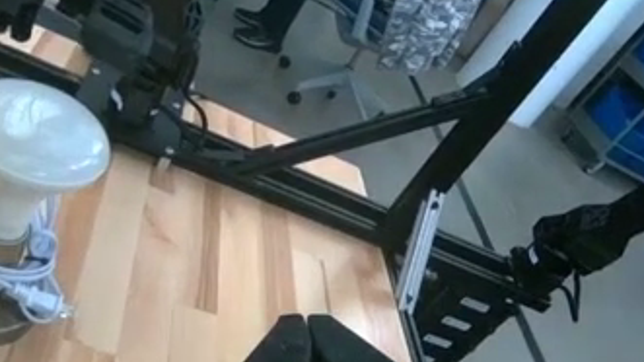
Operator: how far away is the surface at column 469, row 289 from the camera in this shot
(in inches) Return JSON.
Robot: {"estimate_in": 35.4}
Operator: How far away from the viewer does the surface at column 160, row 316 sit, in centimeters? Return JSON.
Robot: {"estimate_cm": 54.3}
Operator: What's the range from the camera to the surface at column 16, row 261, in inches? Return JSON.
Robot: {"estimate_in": 16.9}
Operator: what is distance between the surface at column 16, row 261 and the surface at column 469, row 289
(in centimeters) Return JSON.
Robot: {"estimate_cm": 63.8}
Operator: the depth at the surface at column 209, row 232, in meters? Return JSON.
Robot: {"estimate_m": 0.674}
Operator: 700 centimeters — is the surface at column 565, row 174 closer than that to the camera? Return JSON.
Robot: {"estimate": true}
